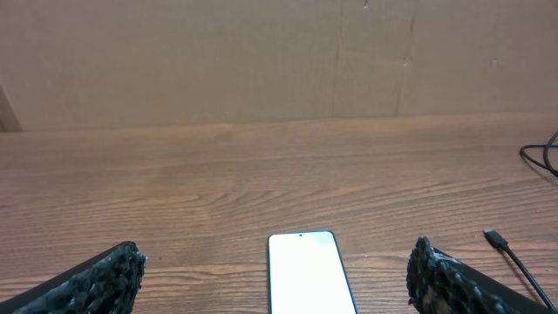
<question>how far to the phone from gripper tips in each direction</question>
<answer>Right 2.9 centimeters, down 15.5 centimeters and forward 11.9 centimeters</answer>
